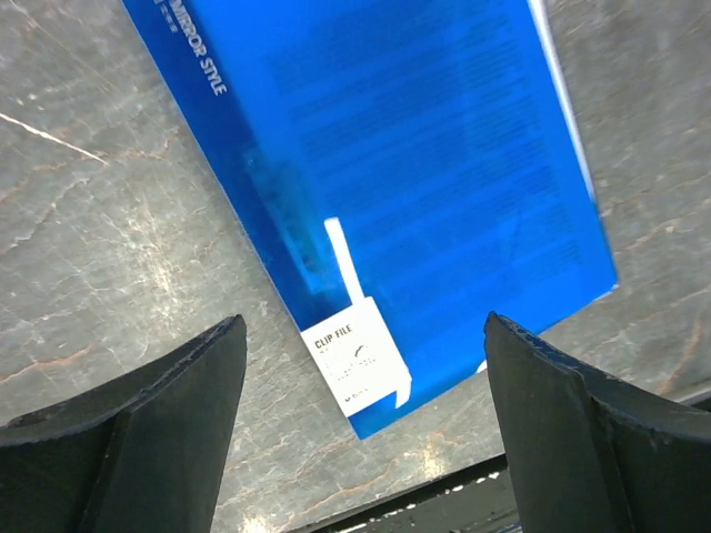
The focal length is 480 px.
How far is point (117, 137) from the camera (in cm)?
28.0
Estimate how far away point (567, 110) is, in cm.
34.6
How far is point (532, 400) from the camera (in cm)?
10.7
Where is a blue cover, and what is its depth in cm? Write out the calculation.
Location: (372, 108)
Opposite edges: (241, 220), (549, 56)
Apparent size = sqrt((549 - 241)**2 + (220 - 56)**2) = 349 px
Real size ~ 23.9 cm
Distance from the camera = focal length * real size / apparent size = 480 * 23.9 / 349 = 32.9 cm
